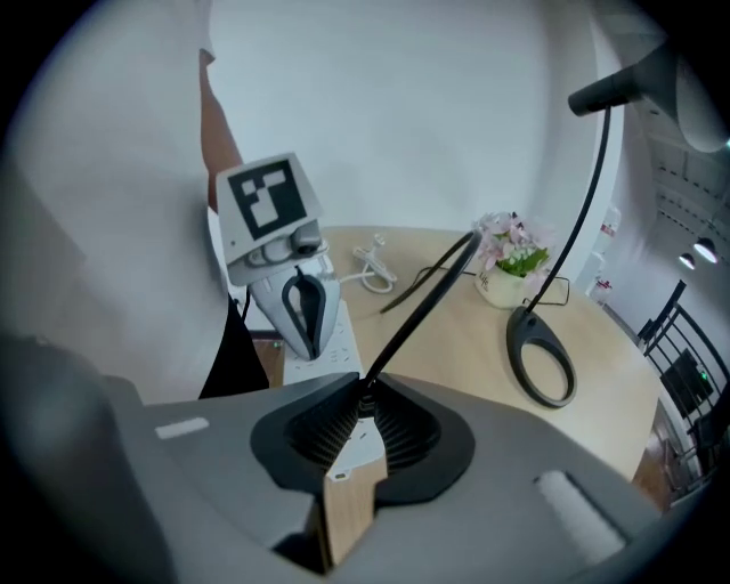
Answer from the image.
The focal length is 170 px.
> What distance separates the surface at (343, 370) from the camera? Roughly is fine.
19cm
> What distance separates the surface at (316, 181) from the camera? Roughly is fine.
61cm
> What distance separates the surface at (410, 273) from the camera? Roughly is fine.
42cm
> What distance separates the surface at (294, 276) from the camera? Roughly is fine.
17cm
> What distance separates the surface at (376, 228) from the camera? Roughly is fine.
70cm
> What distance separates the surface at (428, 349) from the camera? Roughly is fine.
25cm
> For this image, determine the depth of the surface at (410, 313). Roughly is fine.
31cm
